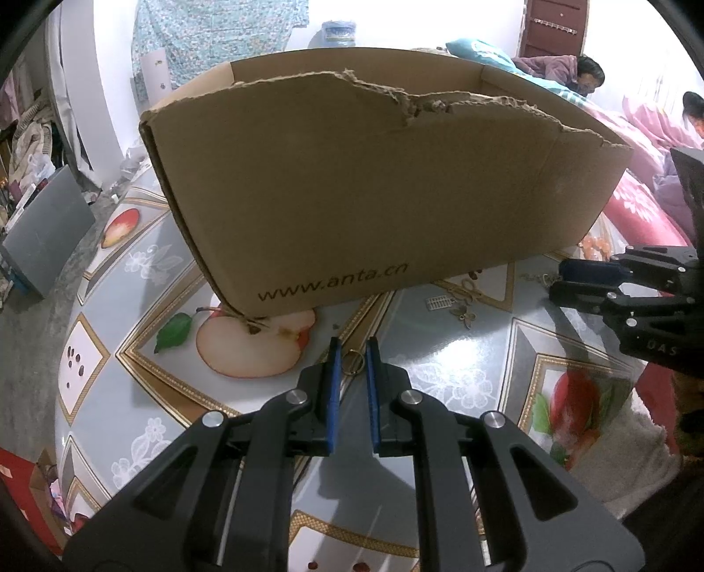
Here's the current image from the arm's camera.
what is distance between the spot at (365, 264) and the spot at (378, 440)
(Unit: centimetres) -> about 8.1 cm
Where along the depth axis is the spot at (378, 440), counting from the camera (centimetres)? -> about 6.7 cm
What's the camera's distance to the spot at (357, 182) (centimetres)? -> about 8.9 cm
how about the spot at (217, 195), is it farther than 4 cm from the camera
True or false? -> true
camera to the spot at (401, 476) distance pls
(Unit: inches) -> about 3.7 in
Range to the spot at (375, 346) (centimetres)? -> about 11.3 cm
